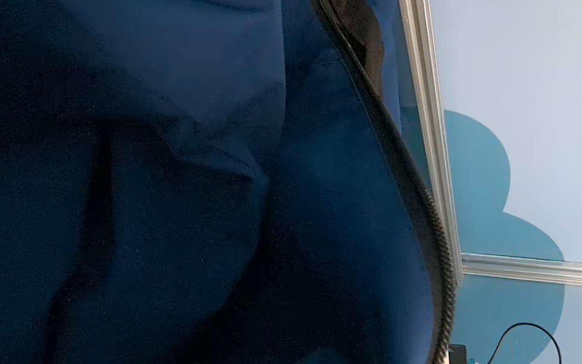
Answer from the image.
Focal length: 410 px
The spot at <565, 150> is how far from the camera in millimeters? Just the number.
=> 560
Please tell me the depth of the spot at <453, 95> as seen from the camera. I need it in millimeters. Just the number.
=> 574
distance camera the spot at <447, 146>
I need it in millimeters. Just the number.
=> 650
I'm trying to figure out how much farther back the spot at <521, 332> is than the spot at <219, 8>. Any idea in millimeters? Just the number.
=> 587
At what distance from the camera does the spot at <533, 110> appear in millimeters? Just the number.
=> 533
